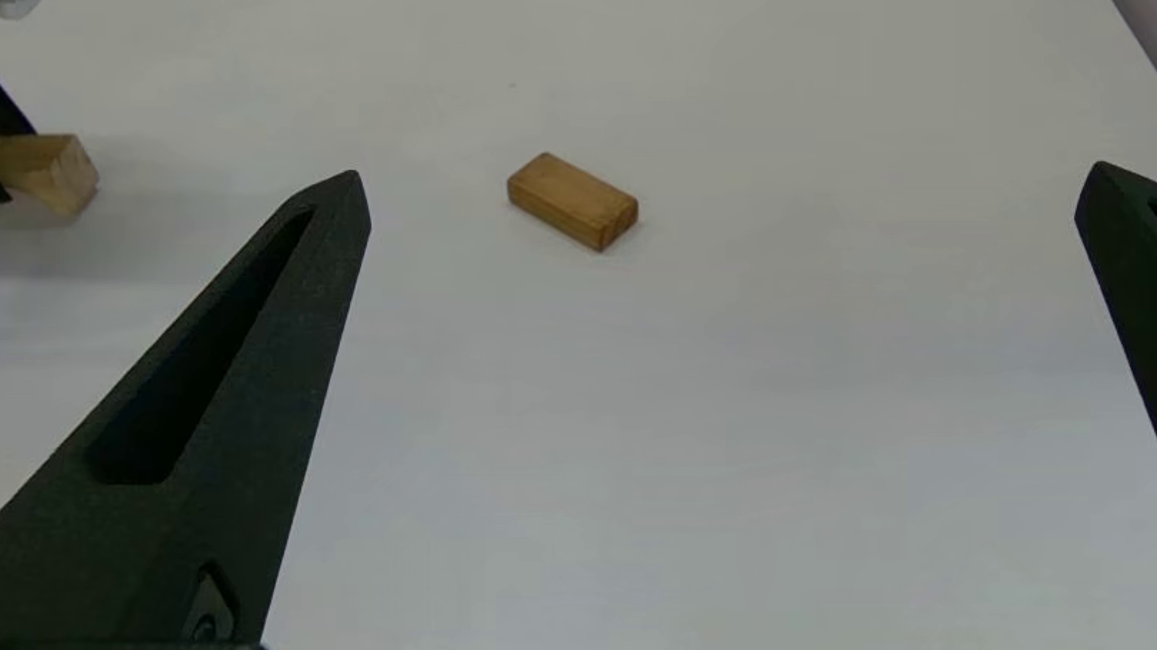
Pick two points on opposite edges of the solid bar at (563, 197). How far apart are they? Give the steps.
True span ≈ 6.2 cm
Opposite edges: (516, 172), (627, 231)
Span in the image = √((627 − 516)² + (231 − 172)²) = 126 px
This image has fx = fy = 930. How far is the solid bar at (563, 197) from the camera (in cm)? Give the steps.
Depth = focal length × true span / span in the image = 930 × 6.2 / 126 = 45.8 cm
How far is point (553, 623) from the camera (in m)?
0.300
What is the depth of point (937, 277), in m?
0.419
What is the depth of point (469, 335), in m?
0.391
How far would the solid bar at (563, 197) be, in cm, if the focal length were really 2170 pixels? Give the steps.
Depth = focal length × true span / span in the image = 2170 × 6.2 / 126 = 106.8 cm
